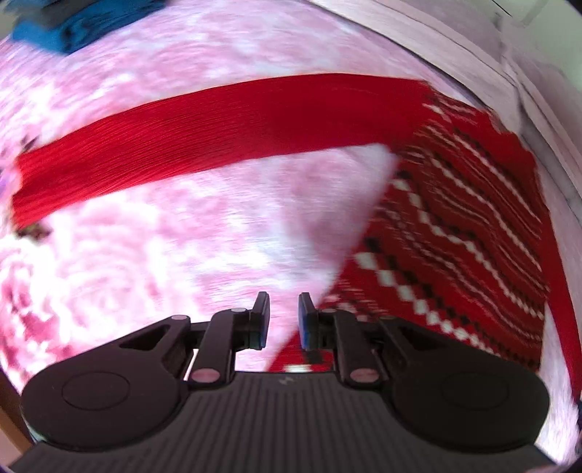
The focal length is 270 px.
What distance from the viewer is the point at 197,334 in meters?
0.089

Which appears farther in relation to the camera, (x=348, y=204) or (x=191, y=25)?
(x=191, y=25)

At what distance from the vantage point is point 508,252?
29.6 centimetres

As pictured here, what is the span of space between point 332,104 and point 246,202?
16.2 centimetres

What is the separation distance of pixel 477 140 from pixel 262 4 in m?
0.443

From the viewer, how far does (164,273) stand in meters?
0.197

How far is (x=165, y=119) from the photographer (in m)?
0.232

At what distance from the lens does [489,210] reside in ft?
1.015

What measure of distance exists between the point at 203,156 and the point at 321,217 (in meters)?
0.119

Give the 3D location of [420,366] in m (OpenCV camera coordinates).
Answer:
(0.035, 0.033, 0.061)

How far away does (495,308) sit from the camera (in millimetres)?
257

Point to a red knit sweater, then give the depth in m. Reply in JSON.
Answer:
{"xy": [454, 237], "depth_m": 0.271}

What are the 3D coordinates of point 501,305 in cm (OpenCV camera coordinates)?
(26.8, 8.2, 26.1)

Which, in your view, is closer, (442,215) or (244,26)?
(442,215)

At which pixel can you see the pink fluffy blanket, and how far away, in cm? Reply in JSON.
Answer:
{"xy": [182, 254], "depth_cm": 20.5}

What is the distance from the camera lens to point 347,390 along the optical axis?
57 mm

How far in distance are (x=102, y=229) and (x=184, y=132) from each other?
116 mm

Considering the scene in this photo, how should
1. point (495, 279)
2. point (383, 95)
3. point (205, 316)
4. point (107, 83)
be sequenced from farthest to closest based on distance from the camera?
point (383, 95)
point (495, 279)
point (107, 83)
point (205, 316)

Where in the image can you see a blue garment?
(80, 25)

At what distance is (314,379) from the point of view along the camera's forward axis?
62 millimetres
